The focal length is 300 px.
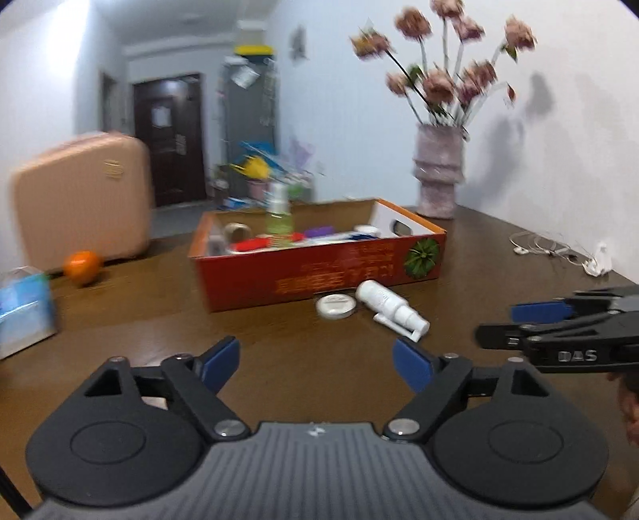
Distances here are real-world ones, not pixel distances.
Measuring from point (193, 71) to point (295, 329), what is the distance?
4873mm

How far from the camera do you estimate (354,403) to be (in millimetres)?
222

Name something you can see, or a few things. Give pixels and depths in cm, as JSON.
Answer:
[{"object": "table", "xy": [499, 248], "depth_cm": 52.8}]

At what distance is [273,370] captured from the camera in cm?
25.7

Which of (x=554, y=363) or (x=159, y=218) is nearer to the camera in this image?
(x=554, y=363)

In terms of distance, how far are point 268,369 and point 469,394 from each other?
0.206 meters

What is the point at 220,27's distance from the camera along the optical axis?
3023 mm

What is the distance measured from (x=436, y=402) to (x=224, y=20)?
4482 mm

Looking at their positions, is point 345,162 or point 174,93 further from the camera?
point 174,93

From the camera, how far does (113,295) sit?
37.5cm

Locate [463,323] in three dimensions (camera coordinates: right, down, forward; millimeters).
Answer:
(167, 65, 313)

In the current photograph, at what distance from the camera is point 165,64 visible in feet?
11.000

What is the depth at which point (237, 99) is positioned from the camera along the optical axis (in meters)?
2.614

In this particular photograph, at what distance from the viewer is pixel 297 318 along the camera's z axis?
1.092ft

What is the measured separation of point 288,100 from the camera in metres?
2.369

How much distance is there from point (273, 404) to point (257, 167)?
2.608 m

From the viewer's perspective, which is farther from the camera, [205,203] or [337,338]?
[205,203]

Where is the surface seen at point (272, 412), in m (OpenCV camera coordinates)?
(-0.036, 0.114, 0.214)
